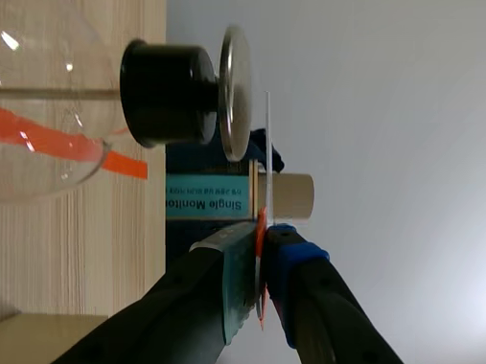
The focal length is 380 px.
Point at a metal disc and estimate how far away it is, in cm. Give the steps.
Location: (234, 92)
Edges: (235, 25), (235, 161)
Apparent size = 161 - 25 = 136 px
Real size ≈ 4.6 cm
Distance from the camera = focal length · real size / apparent size = 380 · 4.6 / 136 = 12.9 cm
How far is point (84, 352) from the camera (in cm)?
6.3
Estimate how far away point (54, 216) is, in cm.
26.6
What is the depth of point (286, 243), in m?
0.109
